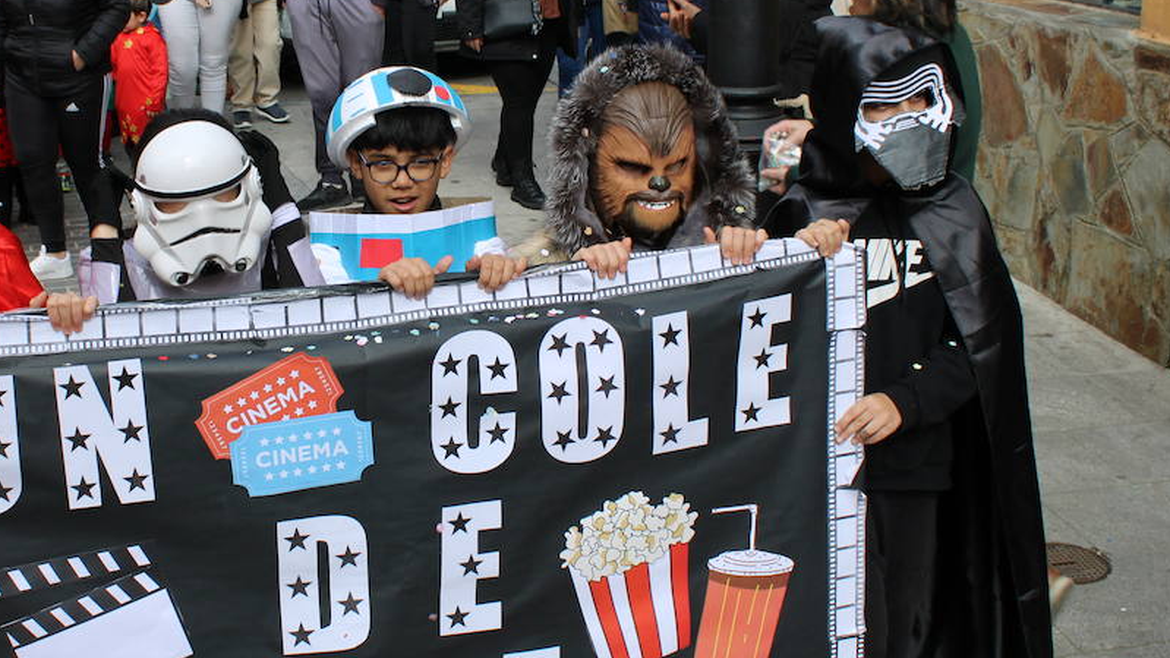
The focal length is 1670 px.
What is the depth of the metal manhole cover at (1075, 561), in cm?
509.4
